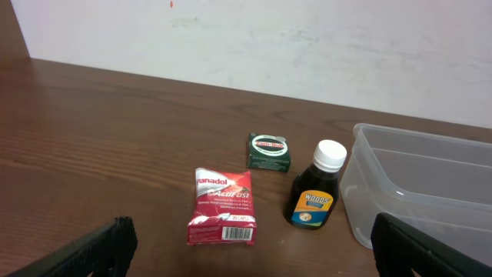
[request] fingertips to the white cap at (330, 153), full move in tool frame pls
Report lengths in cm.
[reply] Right by 8.0 centimetres, down by 4.6 centimetres, forward by 13.9 centimetres.
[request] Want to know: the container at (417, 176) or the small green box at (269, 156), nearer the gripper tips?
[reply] The small green box.
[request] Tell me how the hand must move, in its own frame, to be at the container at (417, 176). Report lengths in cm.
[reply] Right by 24.8 centimetres, down by 13.7 centimetres, forward by 23.1 centimetres.
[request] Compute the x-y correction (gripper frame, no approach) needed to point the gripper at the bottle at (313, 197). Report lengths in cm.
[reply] Right by 7.0 centimetres, down by 10.1 centimetres.
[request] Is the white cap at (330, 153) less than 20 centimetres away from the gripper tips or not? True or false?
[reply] True.
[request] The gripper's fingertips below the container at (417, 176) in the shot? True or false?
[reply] True.
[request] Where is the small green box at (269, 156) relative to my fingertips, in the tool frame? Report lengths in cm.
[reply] Right by 3.1 centimetres, down by 11.3 centimetres, forward by 24.8 centimetres.
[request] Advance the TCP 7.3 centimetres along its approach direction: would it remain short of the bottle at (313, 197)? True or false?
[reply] True.
